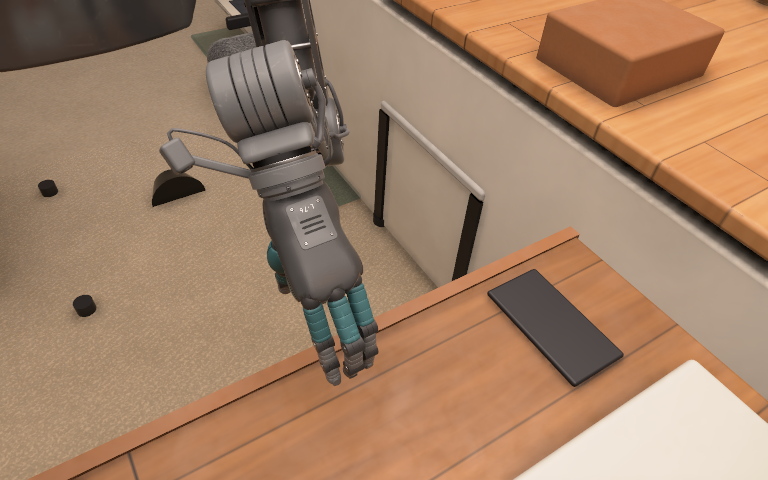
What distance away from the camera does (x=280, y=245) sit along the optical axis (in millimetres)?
467

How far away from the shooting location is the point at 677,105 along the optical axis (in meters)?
0.970

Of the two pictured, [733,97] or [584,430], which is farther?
[733,97]

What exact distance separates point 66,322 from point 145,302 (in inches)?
7.97

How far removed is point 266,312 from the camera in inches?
61.56

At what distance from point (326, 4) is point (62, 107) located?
4.155 ft

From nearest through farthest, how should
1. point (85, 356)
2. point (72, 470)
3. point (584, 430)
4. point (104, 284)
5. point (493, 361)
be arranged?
point (72, 470) < point (584, 430) < point (493, 361) < point (85, 356) < point (104, 284)

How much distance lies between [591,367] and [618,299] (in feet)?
0.401

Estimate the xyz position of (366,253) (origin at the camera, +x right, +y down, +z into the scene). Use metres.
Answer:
(-0.055, 0.042, 1.743)

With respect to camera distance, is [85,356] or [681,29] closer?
[681,29]

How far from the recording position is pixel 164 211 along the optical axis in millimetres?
1830

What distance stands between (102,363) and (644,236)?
129.4 cm

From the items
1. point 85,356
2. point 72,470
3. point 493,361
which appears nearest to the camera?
point 72,470

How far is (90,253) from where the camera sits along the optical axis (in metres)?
1.685

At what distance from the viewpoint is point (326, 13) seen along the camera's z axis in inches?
65.00

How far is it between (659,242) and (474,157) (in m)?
0.472

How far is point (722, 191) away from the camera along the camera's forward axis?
2.645 feet

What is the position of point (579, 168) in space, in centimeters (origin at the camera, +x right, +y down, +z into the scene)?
(35.3, -12.9, 100.8)

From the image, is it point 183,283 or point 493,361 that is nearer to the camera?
point 493,361

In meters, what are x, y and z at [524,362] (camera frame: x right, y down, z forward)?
(0.156, 0.136, 0.620)

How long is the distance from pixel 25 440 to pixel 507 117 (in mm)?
1288

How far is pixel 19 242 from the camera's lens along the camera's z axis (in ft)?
5.584

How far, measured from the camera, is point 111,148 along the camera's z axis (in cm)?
205.1
